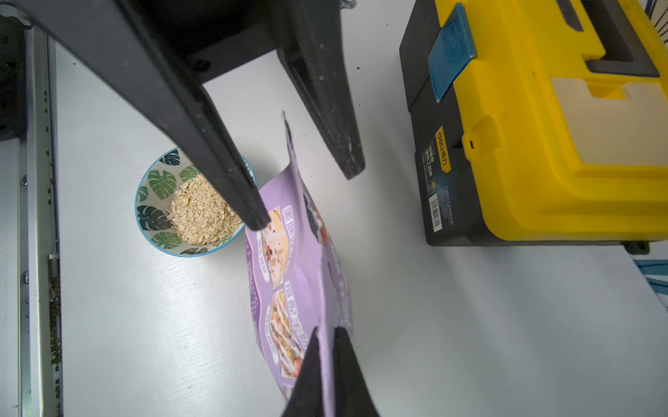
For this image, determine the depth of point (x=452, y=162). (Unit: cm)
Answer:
Approximately 25.3 centimeters.
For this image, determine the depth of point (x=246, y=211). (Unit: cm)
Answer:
Approximately 7.6 centimeters.
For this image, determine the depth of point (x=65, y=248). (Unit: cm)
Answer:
Approximately 27.2 centimeters.
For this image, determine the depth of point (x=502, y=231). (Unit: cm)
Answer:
Approximately 17.7 centimeters.
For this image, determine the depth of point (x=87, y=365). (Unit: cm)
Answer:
Approximately 24.2 centimeters.
